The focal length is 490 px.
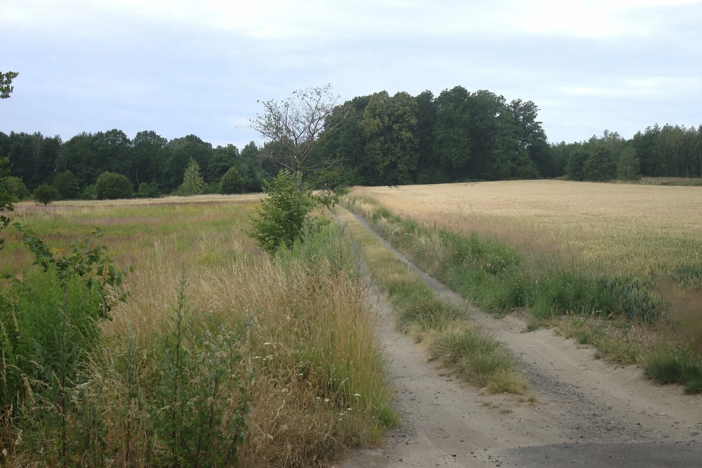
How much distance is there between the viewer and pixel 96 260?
6012mm

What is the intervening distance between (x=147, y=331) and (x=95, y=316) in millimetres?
620

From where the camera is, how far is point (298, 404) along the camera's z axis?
4.11m

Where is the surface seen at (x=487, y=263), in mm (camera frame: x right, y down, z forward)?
(3194, 695, 11570)

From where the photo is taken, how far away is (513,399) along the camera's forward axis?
527cm

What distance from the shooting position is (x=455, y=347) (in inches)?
258

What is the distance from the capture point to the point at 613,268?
9008 mm

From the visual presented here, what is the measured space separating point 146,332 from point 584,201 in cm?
3601

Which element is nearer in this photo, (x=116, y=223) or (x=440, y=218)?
(x=440, y=218)

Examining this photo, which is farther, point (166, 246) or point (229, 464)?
point (166, 246)

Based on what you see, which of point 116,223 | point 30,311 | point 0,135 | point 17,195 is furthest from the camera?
point 0,135

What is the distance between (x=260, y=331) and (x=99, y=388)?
1696 millimetres

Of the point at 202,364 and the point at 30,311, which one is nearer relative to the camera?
the point at 202,364

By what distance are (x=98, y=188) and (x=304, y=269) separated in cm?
6763

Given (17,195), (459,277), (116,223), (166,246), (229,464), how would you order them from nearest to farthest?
(229,464), (17,195), (459,277), (166,246), (116,223)

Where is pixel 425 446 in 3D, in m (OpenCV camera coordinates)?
(0.63, 1.80, 4.17)

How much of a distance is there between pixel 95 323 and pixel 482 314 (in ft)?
22.5

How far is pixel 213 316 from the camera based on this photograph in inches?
210

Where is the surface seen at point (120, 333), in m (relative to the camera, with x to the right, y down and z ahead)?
(-2.34, 1.01, 5.02)

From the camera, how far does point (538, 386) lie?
19.0 feet

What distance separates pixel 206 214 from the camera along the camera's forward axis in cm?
3172

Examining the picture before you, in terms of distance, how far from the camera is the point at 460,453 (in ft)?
13.3

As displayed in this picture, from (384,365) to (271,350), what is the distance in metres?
1.35
